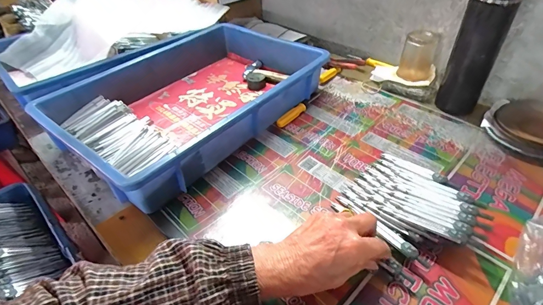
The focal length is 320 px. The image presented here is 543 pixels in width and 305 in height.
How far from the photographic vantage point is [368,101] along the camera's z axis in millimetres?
606

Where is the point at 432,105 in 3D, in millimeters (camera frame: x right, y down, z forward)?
(296, -86, 590)

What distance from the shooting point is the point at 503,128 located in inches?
19.60

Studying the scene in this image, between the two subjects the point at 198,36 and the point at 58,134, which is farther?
the point at 198,36

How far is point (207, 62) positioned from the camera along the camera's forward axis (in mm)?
716

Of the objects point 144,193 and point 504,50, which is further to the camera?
point 504,50

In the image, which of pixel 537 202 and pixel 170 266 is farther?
pixel 537 202

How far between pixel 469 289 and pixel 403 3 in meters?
0.511

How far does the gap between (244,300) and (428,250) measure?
0.223 metres

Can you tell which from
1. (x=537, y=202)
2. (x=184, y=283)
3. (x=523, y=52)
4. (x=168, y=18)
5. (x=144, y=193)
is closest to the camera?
(x=184, y=283)

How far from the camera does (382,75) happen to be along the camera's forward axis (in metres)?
0.655

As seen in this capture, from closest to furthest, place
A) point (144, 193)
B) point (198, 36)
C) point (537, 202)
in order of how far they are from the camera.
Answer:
point (144, 193) < point (537, 202) < point (198, 36)

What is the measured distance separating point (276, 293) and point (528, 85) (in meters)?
0.555

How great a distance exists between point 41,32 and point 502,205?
2.996 feet

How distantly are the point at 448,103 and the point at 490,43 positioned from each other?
11.5 centimetres

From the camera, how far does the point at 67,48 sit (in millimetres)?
726

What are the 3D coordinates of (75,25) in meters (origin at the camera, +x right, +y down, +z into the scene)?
(-0.438, -0.285, 0.719)

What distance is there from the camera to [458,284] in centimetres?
33.9

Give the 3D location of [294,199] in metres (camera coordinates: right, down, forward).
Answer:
(0.031, 0.064, 0.431)

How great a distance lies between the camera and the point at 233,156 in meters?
0.498

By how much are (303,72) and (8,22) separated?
799 mm

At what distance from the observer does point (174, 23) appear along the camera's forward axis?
995 mm

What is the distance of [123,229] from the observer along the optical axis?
417mm
